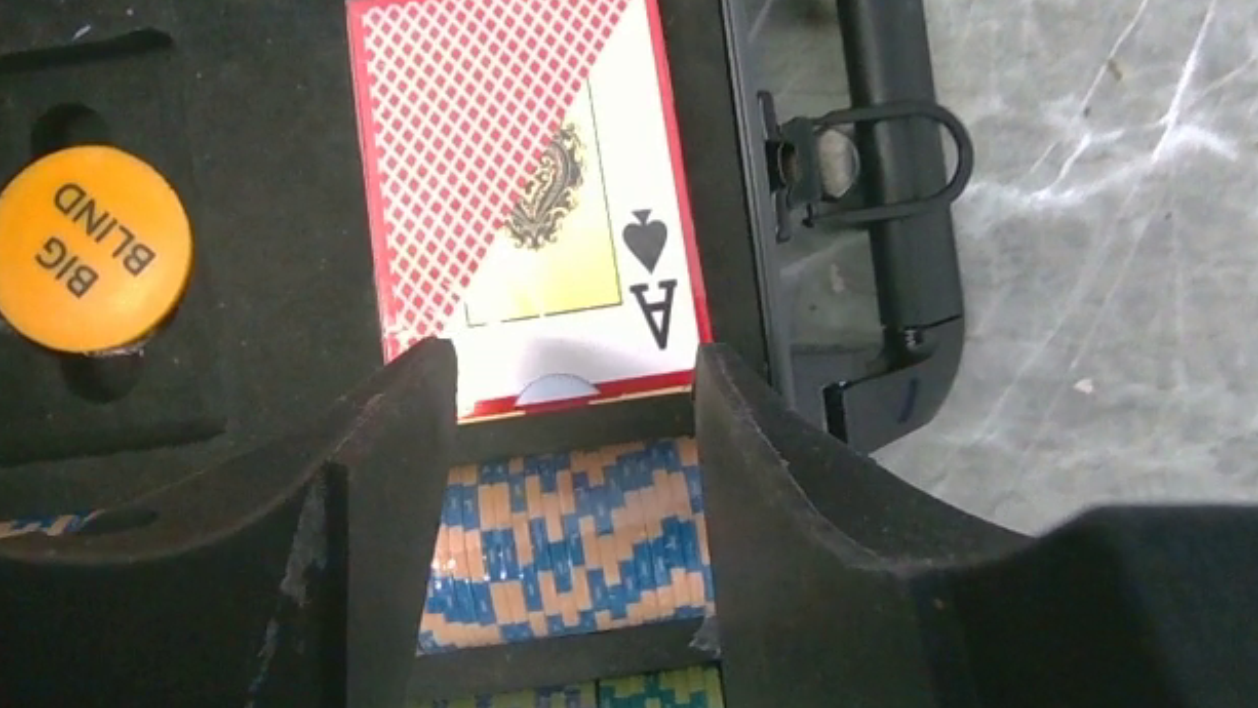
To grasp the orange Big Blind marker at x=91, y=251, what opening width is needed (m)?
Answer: 0.049 meters
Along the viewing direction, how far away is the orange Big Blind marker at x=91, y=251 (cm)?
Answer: 20.8 centimeters
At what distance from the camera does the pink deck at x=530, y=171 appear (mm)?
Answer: 187 millimeters
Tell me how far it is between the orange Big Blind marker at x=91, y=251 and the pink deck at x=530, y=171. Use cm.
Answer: 10.9 centimeters
